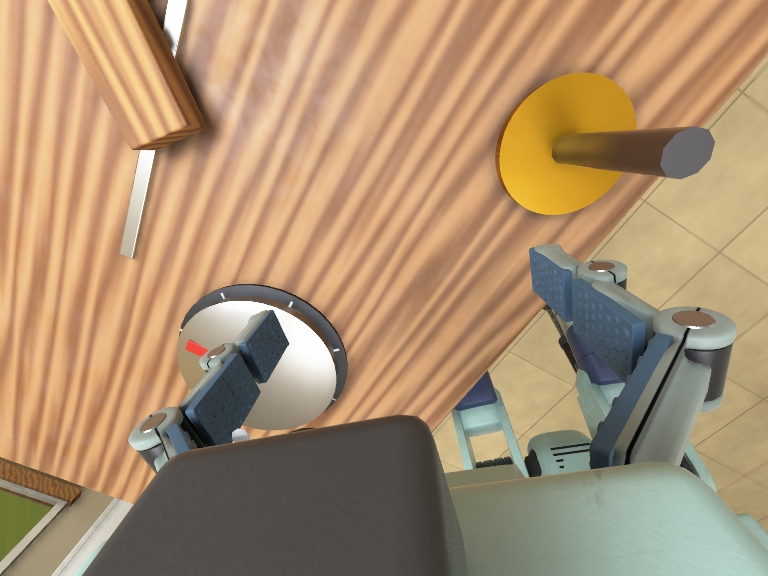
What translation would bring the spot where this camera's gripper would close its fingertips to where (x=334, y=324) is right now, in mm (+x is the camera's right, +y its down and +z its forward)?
(-66, 36, 198)

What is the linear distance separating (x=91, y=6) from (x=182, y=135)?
0.094 metres

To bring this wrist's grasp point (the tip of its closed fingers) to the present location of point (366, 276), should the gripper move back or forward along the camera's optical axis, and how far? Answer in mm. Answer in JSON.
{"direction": "forward", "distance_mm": 170}

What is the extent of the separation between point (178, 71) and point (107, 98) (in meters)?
0.059

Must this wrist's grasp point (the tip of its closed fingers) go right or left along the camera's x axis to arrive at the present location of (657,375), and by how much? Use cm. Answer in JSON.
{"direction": "right", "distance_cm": 5.5}

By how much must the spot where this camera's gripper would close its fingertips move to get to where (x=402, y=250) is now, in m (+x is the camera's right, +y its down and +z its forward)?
(0.011, -0.045, 0.156)

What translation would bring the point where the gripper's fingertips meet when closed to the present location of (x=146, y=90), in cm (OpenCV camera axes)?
(-19.6, -16.2, 7.8)

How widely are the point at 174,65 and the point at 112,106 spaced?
0.197 ft

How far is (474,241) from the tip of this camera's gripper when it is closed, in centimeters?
17.8

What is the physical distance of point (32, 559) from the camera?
4.042 feet

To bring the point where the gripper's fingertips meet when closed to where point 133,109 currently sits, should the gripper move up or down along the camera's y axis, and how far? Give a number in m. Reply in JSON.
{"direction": "up", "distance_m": 0.151}

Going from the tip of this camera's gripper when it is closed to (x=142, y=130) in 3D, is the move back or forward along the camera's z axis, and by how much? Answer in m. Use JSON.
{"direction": "forward", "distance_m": 0.090}

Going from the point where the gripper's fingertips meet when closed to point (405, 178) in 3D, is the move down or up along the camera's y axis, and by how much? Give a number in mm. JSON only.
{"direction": "up", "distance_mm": 110}

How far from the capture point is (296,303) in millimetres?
355

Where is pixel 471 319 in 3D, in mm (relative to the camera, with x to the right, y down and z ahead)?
(99, 36, 357)

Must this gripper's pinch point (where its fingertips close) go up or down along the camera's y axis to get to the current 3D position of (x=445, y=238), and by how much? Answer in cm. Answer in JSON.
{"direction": "up", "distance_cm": 5.7}

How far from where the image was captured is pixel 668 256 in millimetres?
1145

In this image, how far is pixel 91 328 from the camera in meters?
0.391

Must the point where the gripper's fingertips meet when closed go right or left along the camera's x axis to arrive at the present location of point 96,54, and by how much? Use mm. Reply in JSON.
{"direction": "left", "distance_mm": 230}

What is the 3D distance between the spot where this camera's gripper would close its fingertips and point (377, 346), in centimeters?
21.7
